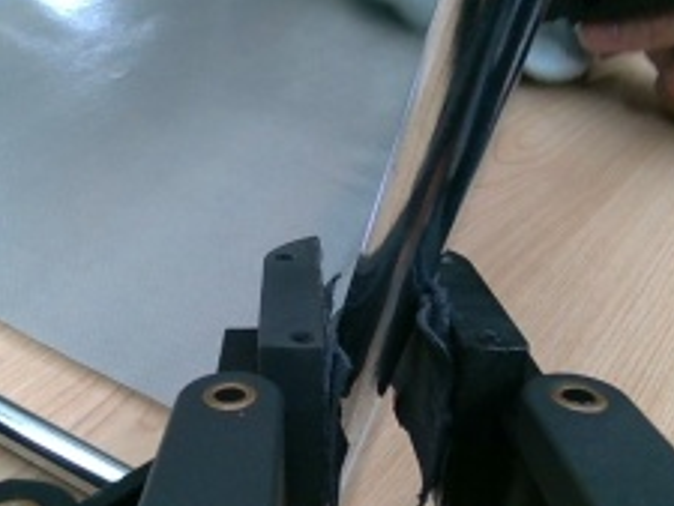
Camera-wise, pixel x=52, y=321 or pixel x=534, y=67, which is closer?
pixel x=52, y=321
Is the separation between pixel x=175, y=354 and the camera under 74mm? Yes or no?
No
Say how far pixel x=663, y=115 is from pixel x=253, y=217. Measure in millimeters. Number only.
264
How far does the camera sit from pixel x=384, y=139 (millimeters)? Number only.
294
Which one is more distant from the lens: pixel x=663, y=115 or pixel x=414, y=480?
pixel x=663, y=115
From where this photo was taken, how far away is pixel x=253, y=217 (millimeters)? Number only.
234
